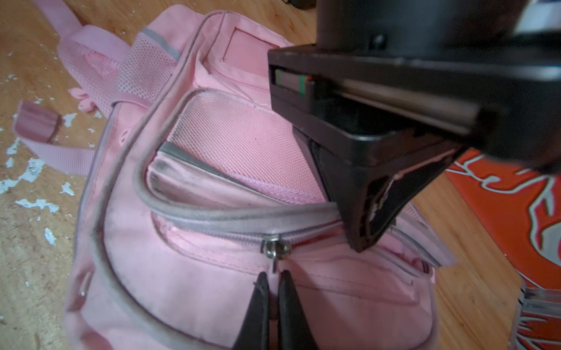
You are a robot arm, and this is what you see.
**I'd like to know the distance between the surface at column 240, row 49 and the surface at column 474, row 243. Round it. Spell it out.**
Fifty-three centimetres

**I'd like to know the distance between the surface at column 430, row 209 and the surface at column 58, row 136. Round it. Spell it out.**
Fifty-five centimetres

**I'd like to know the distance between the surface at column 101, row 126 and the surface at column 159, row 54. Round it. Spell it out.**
Ten centimetres

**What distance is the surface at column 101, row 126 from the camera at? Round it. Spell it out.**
Twenty-two centimetres

